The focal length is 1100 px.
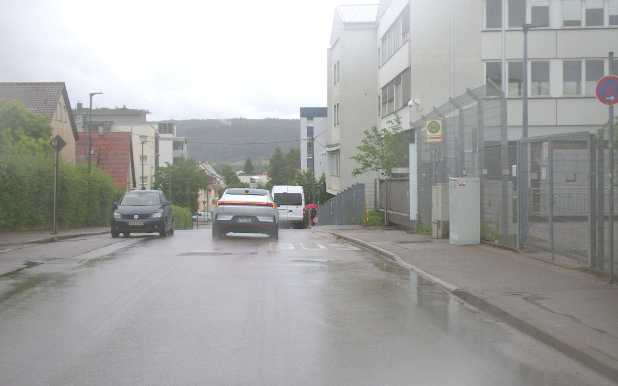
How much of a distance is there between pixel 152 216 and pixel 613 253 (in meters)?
21.4

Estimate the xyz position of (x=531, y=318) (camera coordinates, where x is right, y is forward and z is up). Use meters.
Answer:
(2.38, 11.69, -1.37)

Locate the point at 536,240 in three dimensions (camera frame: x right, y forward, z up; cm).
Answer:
(440, 2114, -97)

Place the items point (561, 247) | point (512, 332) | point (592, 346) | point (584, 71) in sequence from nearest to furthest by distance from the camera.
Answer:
1. point (592, 346)
2. point (512, 332)
3. point (561, 247)
4. point (584, 71)

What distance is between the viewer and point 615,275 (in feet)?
50.7

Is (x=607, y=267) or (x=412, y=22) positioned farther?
(x=412, y=22)

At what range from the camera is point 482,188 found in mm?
24649

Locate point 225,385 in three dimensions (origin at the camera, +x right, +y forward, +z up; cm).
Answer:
(-60, 820, -145)

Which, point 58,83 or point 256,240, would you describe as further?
point 58,83

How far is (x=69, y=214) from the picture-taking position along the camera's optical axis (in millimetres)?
43046

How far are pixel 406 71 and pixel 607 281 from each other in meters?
49.6

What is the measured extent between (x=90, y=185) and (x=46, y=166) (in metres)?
8.75

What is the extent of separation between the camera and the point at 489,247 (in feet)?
77.9

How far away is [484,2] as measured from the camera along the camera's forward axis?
5515 cm

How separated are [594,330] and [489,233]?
1429 cm

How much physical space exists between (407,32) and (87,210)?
2584 centimetres

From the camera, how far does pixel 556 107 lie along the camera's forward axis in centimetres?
5460

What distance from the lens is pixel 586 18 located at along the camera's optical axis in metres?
54.4

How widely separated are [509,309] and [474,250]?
10.6m

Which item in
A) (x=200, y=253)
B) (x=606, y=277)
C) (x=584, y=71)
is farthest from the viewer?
(x=584, y=71)

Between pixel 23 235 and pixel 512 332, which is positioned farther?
pixel 23 235

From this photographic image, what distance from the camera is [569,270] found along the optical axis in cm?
1779

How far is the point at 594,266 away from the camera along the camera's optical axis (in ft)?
59.2
